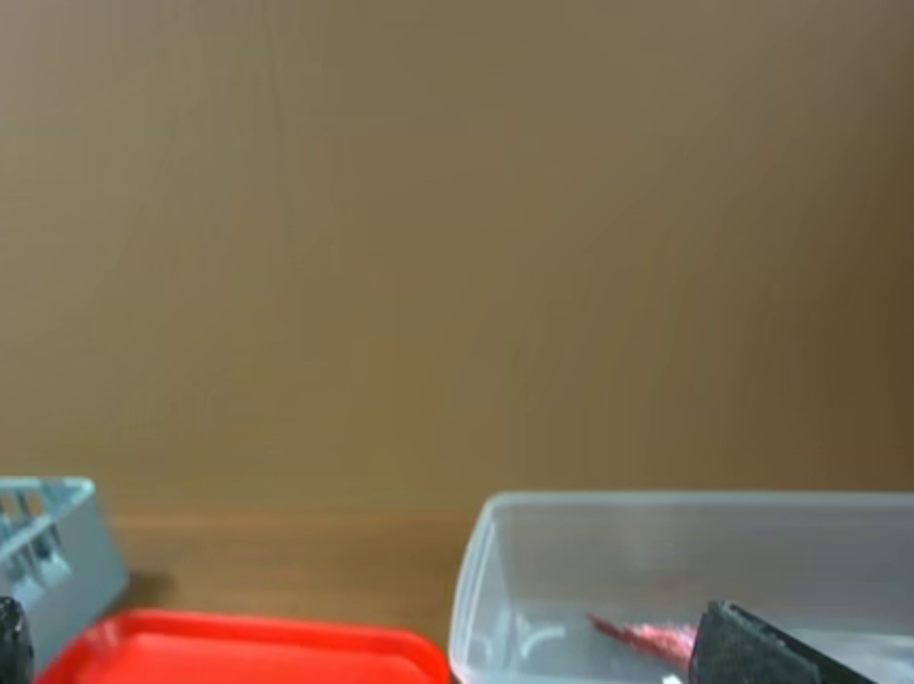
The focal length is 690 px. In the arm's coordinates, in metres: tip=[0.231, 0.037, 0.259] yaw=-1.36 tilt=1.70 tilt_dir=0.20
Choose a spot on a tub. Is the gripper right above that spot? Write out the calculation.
Tub: pixel (647, 574)
Where the gripper would land: below the picture
Offset right in the picture ~ 0.161 m
Offset up in the picture ~ 0.323 m
Picture right, in the arm's axes = (cos(yaw), sin(yaw)) = (cos(-1.36), sin(-1.36)) = (0.209, -0.978)
Picture up, in the arm's axes = (-sin(yaw), cos(yaw)) = (0.978, 0.209)
Move = offset right * picture right + offset up * picture up = 0.161 * (0.209, -0.978) + 0.323 * (0.978, 0.209) = (0.350, -0.090) m
Target = tip + move = (0.231, 0.037) + (0.350, -0.090) = (0.581, -0.053) m
Length of the move = sqrt(0.350**2 + (-0.090)**2) = 0.361 m
Lined up (within 0.02 m)? 0.361 >= 0.02, so no
